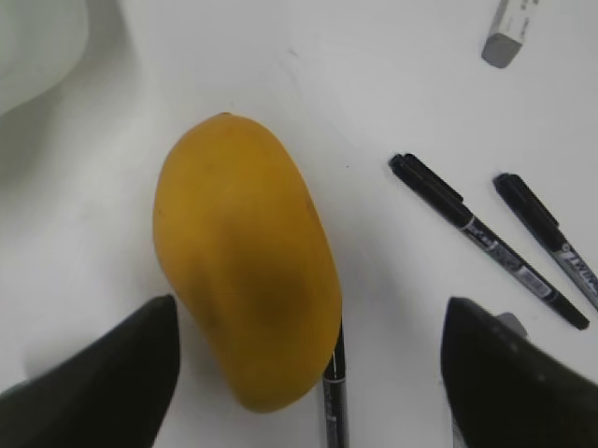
Q: Told to pick the object farther right in the photo, which should the robot choose: the eraser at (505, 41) or the mango?
A: The eraser.
Q: Measured horizontally, which is nearer the right border of the photo: the mango or the eraser?
A: The eraser.
Q: If a depth cutoff kept only the closer of the eraser and the mango, would the eraser be cut out?
A: Yes.
Q: In a camera frame with z pointing forward, is the z-offset from the eraser to the mango positive or negative?
A: Negative.
